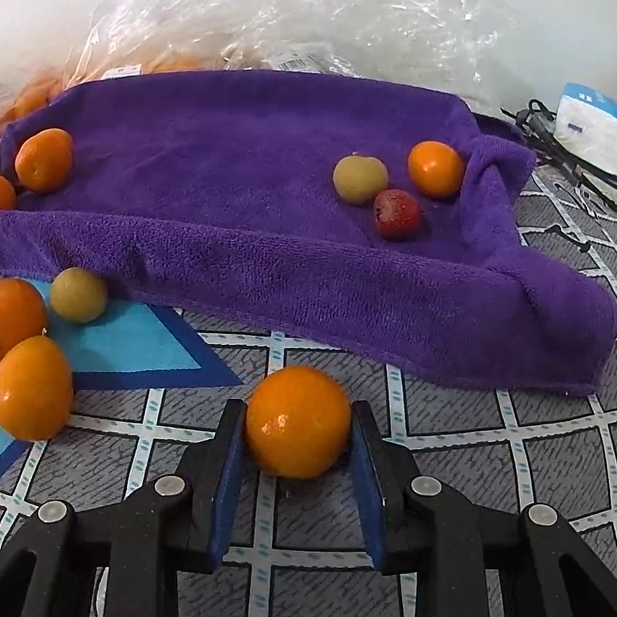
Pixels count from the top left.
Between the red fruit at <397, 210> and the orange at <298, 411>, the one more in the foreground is the orange.
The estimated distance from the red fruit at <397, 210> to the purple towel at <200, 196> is 0.103 m.
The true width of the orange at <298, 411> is 0.028 m.
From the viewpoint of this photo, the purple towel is 0.199 m away.
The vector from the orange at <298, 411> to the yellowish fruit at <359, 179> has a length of 0.126 m.
